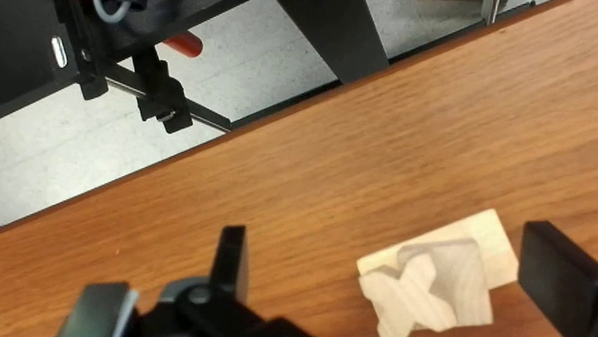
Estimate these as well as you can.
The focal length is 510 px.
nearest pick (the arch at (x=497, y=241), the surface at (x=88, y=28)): The arch at (x=497, y=241)
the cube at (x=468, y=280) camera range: 191 mm
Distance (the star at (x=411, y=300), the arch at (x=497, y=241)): 49 mm
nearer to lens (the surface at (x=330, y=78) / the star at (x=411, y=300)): The star at (x=411, y=300)
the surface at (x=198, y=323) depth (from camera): 103 mm
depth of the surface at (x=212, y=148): 282 mm
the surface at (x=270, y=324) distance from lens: 95 mm
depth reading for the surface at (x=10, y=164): 1284 mm
